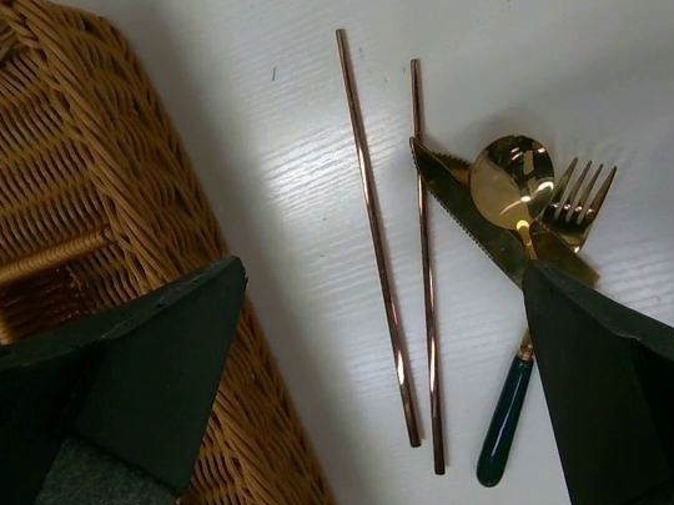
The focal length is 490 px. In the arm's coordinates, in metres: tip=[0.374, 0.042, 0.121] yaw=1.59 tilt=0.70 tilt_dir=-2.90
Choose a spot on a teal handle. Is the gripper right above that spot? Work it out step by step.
Teal handle: at (498, 439)
Going straight down, the gripper lands at: (428, 205)
Error right in the picture ~ 0.040 m
Error up in the picture ~ -0.129 m
Picture right, in the arm's axes = (cos(yaw), sin(yaw)) = (cos(1.59), sin(1.59)) = (-0.019, 1.000)
Picture up, in the arm's axes = (-sin(yaw), cos(yaw)) = (-1.000, -0.019)
Move = error right * picture right + error up * picture up = 0.040 * (-0.019, 1.000) + (-0.129) * (-1.000, -0.019) = (0.128, 0.042) m
Target = tip + move = (0.374, 0.042) + (0.128, 0.042) = (0.502, 0.084) m
Length of the move = sqrt(0.128**2 + 0.042**2) = 0.135 m
Lined up (within 0.02 m)? 0.135 >= 0.02, so no
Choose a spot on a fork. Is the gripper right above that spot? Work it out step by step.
Fork: at (568, 216)
Going straight down, the gripper lands at: (428, 205)
Error right in the picture ~ 0.068 m
Error up in the picture ~ -0.003 m
Picture right, in the arm's axes = (cos(yaw), sin(yaw)) = (cos(1.59), sin(1.59)) = (-0.019, 1.000)
Picture up, in the arm's axes = (-sin(yaw), cos(yaw)) = (-1.000, -0.019)
Move = error right * picture right + error up * picture up = 0.068 * (-0.019, 1.000) + (-0.003) * (-1.000, -0.019) = (0.002, 0.068) m
Target = tip + move = (0.374, 0.042) + (0.002, 0.068) = (0.376, 0.110) m
Length of the move = sqrt(0.002**2 + 0.068**2) = 0.068 m
Lined up (within 0.02 m)? 0.068 >= 0.02, so no
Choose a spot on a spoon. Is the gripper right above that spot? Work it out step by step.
Spoon: at (512, 172)
Going straight down, the gripper lands at: (428, 205)
Error right in the picture ~ 0.039 m
Error up in the picture ~ 0.021 m
Picture right, in the arm's axes = (cos(yaw), sin(yaw)) = (cos(1.59), sin(1.59)) = (-0.019, 1.000)
Picture up, in the arm's axes = (-sin(yaw), cos(yaw)) = (-1.000, -0.019)
Move = error right * picture right + error up * picture up = 0.039 * (-0.019, 1.000) + 0.021 * (-1.000, -0.019) = (-0.022, 0.039) m
Target = tip + move = (0.374, 0.042) + (-0.022, 0.039) = (0.352, 0.081) m
Length of the move = sqrt((-0.022)**2 + 0.039**2) = 0.045 m
Lined up (within 0.02 m)? 0.045 >= 0.02, so no
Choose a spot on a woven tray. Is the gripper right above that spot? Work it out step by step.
Woven tray: at (116, 235)
Going straight down, the gripper lands at: (428, 205)
Error right in the picture ~ -0.128 m
Error up in the picture ~ -0.006 m
Picture right, in the arm's axes = (cos(yaw), sin(yaw)) = (cos(1.59), sin(1.59)) = (-0.019, 1.000)
Picture up, in the arm's axes = (-sin(yaw), cos(yaw)) = (-1.000, -0.019)
Move = error right * picture right + error up * picture up = -0.128 * (-0.019, 1.000) + (-0.006) * (-1.000, -0.019) = (0.008, -0.128) m
Target = tip + move = (0.374, 0.042) + (0.008, -0.128) = (0.382, -0.086) m
Length of the move = sqrt(0.008**2 + (-0.128)**2) = 0.128 m
Lined up (within 0.02 m)? 0.128 >= 0.02, so no
